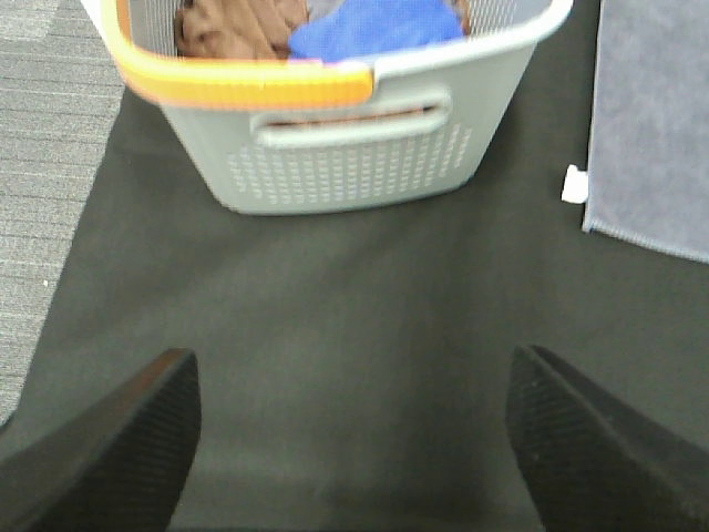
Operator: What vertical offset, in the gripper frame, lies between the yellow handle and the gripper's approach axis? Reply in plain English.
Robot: Around 4.8 cm up, I think.
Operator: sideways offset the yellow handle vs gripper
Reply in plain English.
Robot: Maybe 6.7 cm left.
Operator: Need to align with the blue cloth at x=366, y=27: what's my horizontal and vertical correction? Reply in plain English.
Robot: Adjust 1.7 cm right and 7.7 cm up.
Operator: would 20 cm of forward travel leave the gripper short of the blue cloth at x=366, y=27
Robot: yes
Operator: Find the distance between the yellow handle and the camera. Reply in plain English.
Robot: Depth: 28.2 cm.
